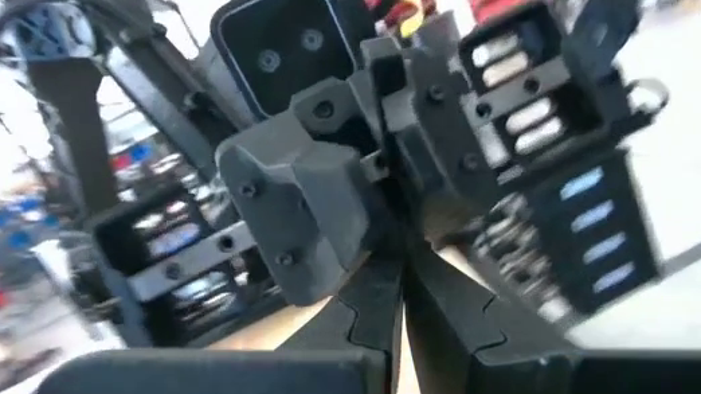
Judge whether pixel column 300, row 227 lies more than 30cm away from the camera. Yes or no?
no
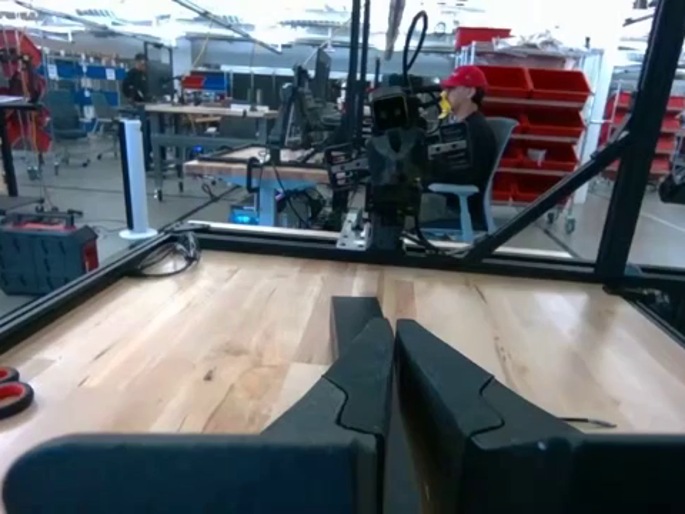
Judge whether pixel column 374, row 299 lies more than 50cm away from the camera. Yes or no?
yes
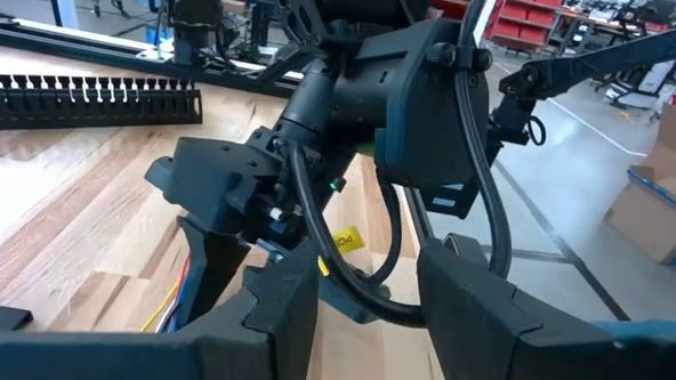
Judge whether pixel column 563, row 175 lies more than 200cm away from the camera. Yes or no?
yes
